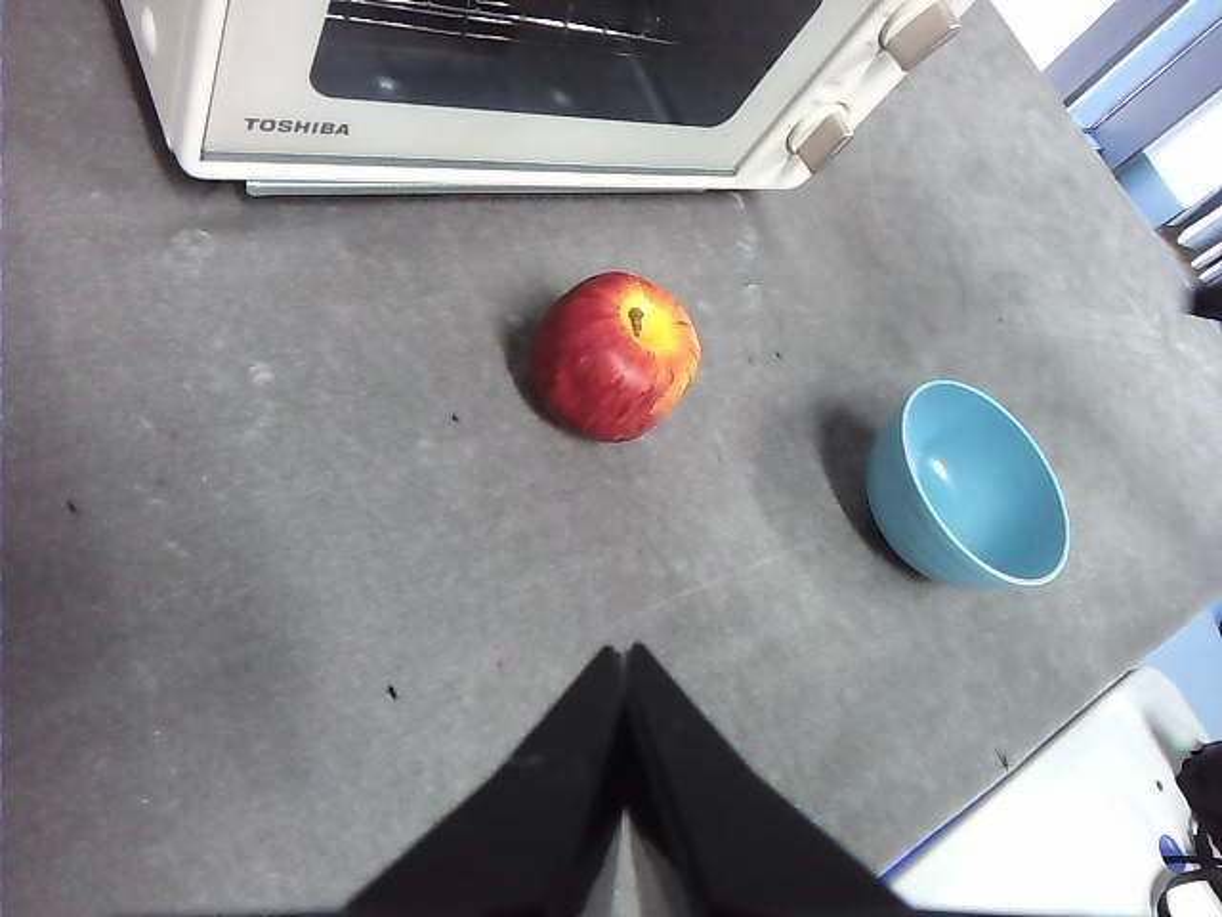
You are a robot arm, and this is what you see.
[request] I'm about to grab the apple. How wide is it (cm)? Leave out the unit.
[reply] 7.8
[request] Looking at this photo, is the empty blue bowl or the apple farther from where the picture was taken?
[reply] empty blue bowl
